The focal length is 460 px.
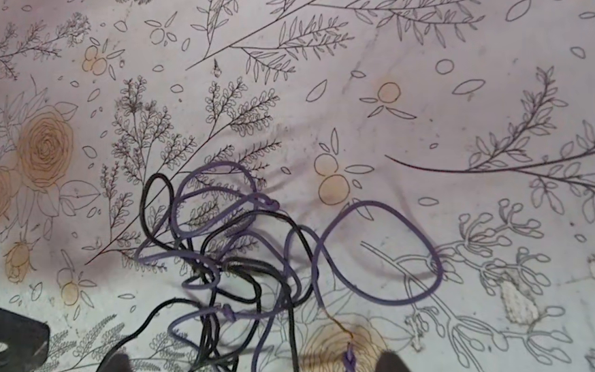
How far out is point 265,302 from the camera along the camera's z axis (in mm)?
195

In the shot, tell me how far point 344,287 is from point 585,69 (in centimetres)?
11.3

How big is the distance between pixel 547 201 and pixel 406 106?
0.056 m

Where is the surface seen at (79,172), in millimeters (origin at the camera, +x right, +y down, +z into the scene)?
(-112, -7, 226)

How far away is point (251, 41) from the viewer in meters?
0.202

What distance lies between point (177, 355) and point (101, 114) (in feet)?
0.376

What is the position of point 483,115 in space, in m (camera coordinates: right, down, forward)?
(0.068, -0.026, 0.175)

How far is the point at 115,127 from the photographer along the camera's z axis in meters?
0.221

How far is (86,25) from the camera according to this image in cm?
23.1

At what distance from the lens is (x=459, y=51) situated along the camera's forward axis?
0.584ft

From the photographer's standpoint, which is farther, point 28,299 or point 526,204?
point 28,299

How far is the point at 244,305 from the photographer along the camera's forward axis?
19.8 cm

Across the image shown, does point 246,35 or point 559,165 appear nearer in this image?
point 559,165

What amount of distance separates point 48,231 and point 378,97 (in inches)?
6.89

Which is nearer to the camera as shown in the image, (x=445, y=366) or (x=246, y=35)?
(x=445, y=366)

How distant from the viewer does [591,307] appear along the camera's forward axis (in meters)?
0.164

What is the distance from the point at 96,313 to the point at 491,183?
18.0 centimetres

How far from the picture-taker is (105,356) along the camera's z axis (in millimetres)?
209

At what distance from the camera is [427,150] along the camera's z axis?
0.590 ft

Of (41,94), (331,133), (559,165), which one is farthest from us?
(41,94)

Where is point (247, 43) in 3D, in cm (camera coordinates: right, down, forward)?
(-2.4, -6.2, 20.3)

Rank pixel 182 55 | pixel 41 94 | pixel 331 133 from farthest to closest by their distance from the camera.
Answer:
pixel 41 94 → pixel 182 55 → pixel 331 133
